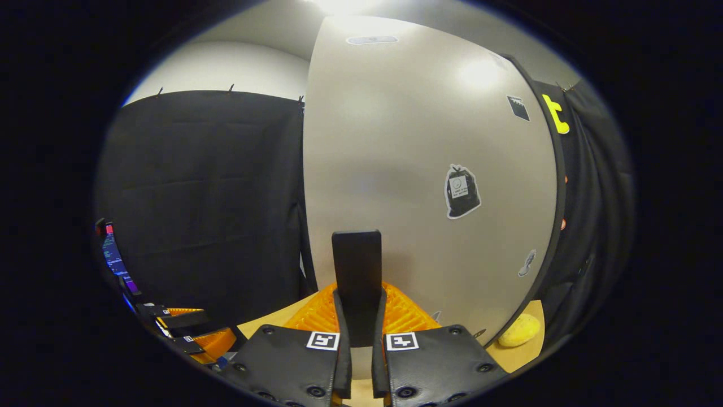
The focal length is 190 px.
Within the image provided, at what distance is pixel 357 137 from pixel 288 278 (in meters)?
0.829

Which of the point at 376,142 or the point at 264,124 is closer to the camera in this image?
the point at 376,142

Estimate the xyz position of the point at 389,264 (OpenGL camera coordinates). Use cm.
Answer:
(2.2, -5.2, -13.8)

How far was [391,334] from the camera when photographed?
2.44 inches

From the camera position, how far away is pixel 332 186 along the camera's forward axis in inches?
5.41

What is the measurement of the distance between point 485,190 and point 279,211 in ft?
2.392

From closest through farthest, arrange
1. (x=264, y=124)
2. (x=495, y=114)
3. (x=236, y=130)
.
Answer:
(x=495, y=114) < (x=236, y=130) < (x=264, y=124)

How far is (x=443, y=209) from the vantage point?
0.420 ft

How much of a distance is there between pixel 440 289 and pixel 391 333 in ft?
0.306

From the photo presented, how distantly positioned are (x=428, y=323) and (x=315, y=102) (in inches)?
7.87

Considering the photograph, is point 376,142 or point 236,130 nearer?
point 376,142

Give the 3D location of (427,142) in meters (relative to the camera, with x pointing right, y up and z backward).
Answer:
(0.050, 0.056, -0.124)

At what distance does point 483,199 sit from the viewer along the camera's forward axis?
12.1 centimetres

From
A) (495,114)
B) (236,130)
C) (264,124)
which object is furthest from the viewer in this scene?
(264,124)

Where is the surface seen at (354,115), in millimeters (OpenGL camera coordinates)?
(-7, 85, -129)

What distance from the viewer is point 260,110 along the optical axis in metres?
0.514

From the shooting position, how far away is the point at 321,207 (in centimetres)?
13.9

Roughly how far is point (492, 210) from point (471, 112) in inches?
3.73

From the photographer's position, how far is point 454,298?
13.4 cm

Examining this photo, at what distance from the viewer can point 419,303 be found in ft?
0.456

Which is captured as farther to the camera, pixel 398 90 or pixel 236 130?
pixel 236 130

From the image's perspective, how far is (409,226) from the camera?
133 mm

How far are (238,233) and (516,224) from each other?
73.9 cm
